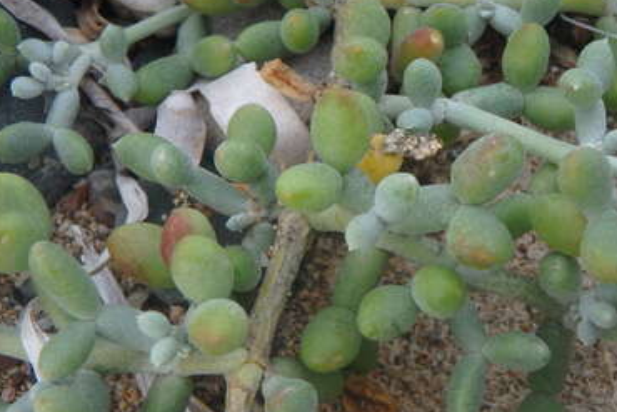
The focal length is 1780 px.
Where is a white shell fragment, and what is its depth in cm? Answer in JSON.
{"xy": [265, 97], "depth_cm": 31.3}
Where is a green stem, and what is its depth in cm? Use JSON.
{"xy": [436, 256], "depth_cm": 27.7}
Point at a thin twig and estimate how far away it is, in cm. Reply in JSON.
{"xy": [264, 324], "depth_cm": 27.8}
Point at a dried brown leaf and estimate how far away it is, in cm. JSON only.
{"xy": [371, 406], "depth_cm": 29.6}
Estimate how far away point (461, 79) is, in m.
0.303
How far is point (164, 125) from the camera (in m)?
0.318
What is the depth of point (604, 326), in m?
0.273
